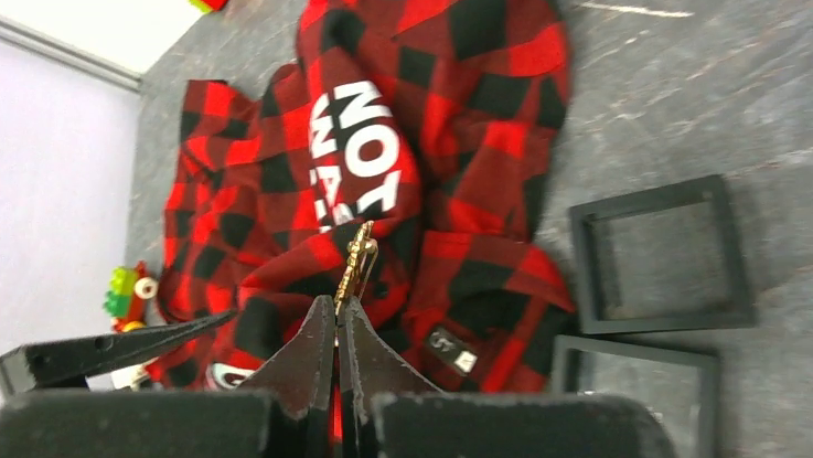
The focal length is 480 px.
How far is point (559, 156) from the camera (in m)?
0.289
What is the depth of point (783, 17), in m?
0.224
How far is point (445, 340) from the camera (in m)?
0.306
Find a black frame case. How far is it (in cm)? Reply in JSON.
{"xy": [701, 190], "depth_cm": 22.3}
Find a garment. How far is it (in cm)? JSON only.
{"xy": [395, 134], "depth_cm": 31.8}
